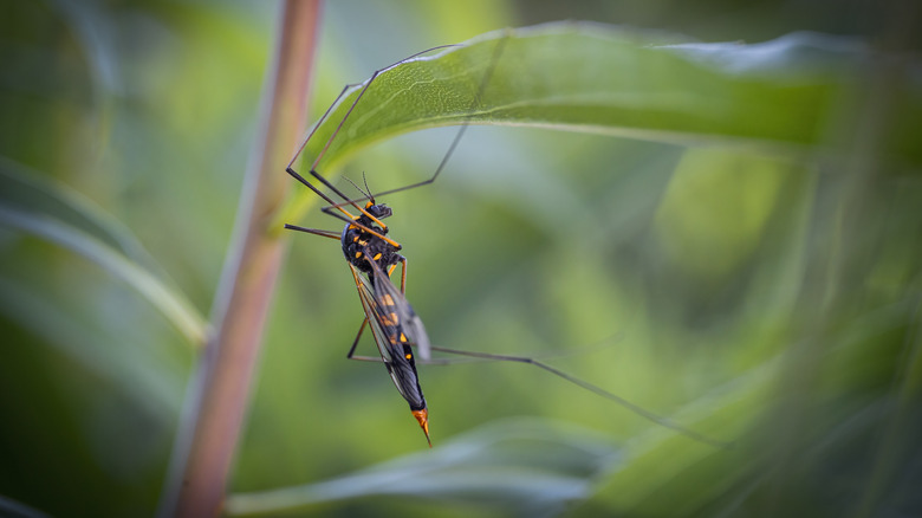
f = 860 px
For the crane fly, the width is 33 mm.
The depth of the crane fly is 85 mm.
